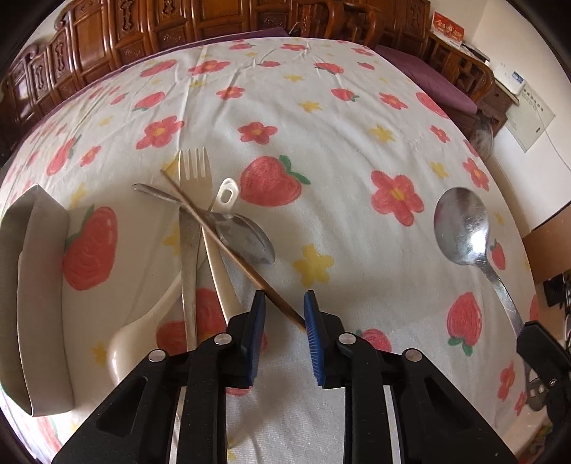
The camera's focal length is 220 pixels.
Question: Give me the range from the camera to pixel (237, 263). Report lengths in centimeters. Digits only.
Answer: 13.4

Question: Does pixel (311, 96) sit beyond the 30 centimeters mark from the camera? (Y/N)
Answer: N

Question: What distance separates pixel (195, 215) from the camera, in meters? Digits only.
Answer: 0.141

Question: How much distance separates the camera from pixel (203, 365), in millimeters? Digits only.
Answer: 63

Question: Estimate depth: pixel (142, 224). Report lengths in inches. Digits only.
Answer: 5.7

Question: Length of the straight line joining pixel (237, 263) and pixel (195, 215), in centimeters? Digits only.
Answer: 4.6

